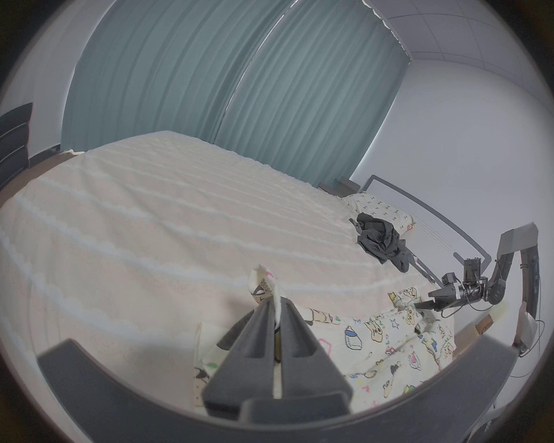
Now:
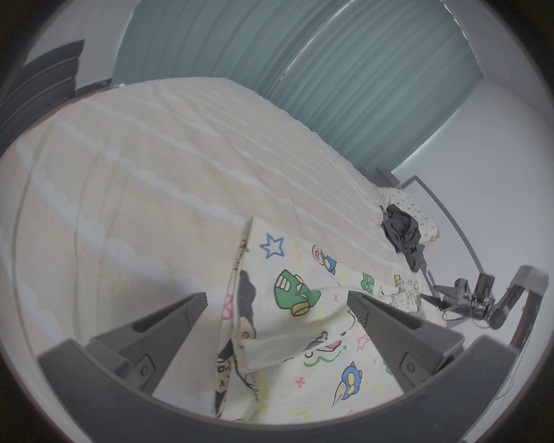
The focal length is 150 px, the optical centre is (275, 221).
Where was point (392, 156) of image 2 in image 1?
[346, 164]
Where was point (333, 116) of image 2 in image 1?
[281, 144]
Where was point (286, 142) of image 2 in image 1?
[234, 190]
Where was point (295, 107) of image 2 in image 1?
[242, 143]
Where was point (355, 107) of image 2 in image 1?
[300, 129]
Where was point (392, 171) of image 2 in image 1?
[350, 178]
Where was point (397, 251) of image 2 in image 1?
[382, 261]
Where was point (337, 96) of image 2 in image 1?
[280, 123]
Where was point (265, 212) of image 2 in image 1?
[216, 312]
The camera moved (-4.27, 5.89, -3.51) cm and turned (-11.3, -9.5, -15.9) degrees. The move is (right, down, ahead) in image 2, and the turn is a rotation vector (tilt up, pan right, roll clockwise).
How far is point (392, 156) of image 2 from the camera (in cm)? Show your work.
In image 1: (346, 164)
Lens distortion: too large to triangulate
Estimated depth ≈ 144.9 cm
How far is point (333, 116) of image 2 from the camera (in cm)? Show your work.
In image 1: (281, 144)
Lens distortion: too large to triangulate
Estimated depth ≈ 115.8 cm
